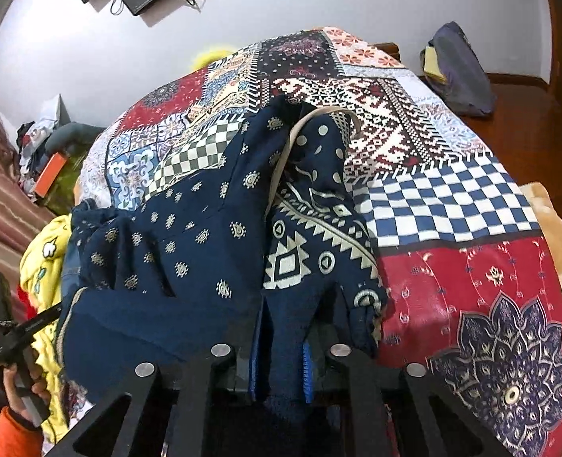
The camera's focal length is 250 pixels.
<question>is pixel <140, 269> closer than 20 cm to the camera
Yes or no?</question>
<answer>yes</answer>
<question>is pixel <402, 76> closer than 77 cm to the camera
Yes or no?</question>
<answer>yes</answer>
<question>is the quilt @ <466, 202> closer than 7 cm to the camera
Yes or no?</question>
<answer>no</answer>
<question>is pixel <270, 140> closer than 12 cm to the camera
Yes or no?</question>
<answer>no</answer>
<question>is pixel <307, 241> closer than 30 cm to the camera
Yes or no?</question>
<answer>yes</answer>
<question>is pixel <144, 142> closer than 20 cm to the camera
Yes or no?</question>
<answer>no</answer>
